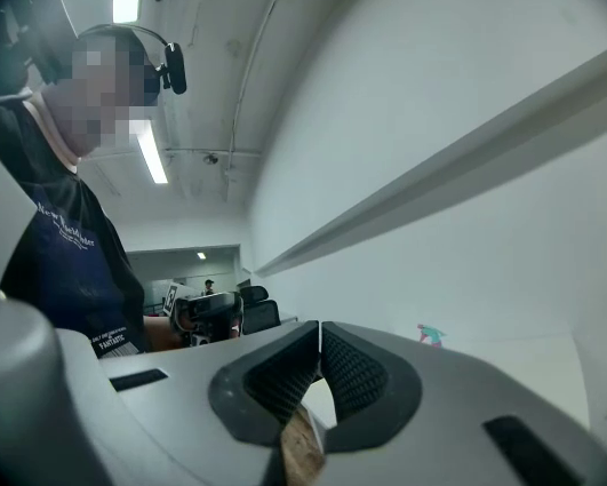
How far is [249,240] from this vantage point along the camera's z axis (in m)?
3.479

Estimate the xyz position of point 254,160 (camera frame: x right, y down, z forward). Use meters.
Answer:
(-0.780, -1.274, 2.514)

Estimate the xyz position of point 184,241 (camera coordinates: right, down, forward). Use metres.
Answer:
(-2.335, -0.013, 3.085)

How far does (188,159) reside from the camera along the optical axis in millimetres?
2279

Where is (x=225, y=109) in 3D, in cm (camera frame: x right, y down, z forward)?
(-99.3, -163.7, 174.1)

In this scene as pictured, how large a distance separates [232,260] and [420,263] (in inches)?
252.70

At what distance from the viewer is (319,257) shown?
1435 mm

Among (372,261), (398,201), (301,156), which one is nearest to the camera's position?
(398,201)

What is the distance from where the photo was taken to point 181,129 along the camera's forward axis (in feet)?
5.719

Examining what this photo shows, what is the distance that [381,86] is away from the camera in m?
0.556

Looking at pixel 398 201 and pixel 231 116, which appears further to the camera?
pixel 231 116

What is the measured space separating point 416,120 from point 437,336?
721 millimetres

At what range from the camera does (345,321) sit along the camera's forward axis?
1175 millimetres

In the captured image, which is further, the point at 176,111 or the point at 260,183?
the point at 260,183

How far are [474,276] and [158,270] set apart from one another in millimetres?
7310

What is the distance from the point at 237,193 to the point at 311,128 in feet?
8.693

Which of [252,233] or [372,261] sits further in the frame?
[252,233]

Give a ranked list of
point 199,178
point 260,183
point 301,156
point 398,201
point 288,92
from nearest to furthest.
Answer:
point 398,201
point 301,156
point 288,92
point 260,183
point 199,178

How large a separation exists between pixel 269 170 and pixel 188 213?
2.295 m

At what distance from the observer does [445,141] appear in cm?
39.1

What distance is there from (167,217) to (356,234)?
12.106 ft

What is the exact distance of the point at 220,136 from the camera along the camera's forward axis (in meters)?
2.134

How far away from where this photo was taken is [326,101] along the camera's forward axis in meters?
0.914
